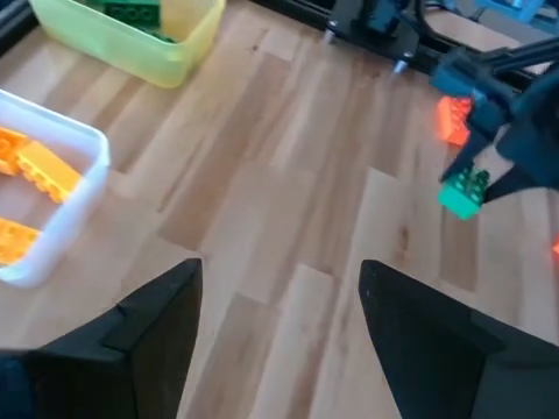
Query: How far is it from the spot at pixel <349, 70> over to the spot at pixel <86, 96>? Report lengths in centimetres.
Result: About 32.0 cm, straight-line.
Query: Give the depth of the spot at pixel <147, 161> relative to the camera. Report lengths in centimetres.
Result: Approximately 35.7 cm.
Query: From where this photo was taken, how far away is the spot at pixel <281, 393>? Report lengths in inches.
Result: Depth: 11.3 in.
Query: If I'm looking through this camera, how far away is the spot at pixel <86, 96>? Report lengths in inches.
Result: It's roughly 14.8 in from the lens.
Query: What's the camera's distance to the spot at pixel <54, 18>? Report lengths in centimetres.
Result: I'd estimate 37.1 cm.
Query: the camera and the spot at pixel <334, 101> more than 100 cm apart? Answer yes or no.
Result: no
